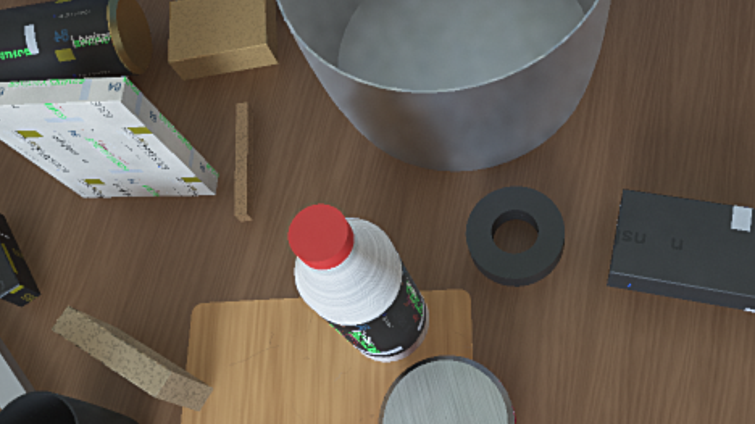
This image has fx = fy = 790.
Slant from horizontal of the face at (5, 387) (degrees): 0
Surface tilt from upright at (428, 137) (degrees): 3
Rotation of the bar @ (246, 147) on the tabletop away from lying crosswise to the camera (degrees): 87
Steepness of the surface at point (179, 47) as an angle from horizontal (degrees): 0
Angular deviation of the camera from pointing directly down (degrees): 25
